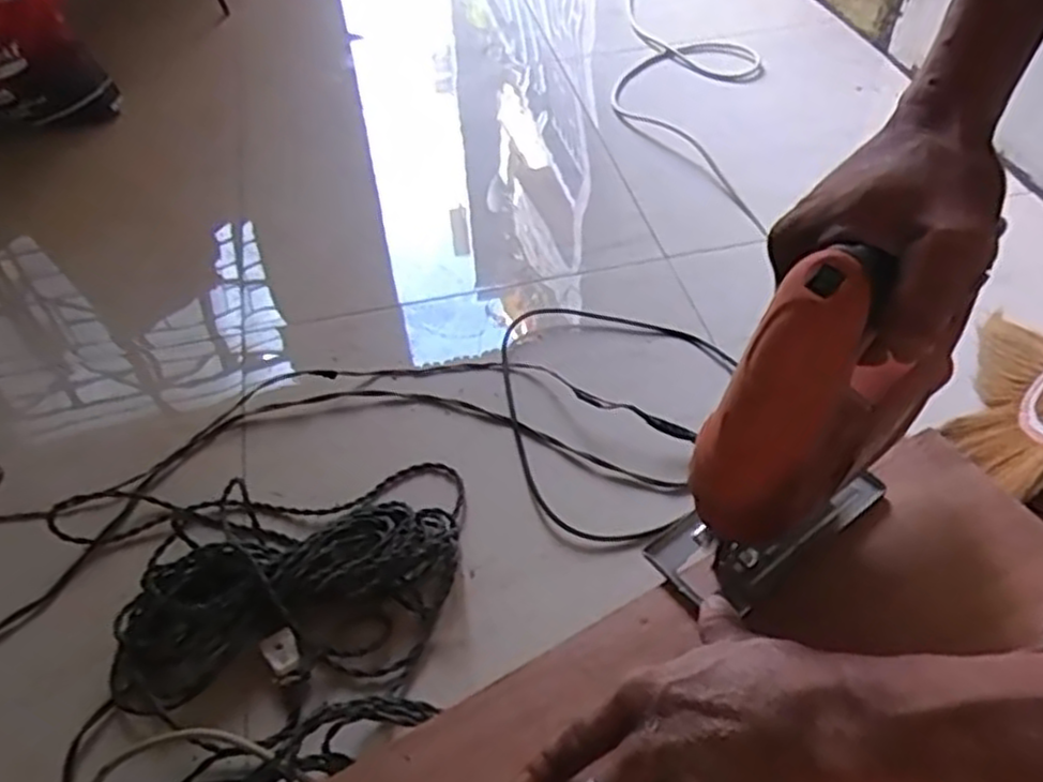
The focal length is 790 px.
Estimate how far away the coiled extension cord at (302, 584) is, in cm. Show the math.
Endpoints: (114, 635), (461, 515)
Actual size ~ 38.3 cm
Size in the image = sqrt((461 - 114)**2 + (635 - 515)**2) = 367 px
Depth = focal length * actual size / size in the image = 790 * 38.3 / 367 = 82.4 cm
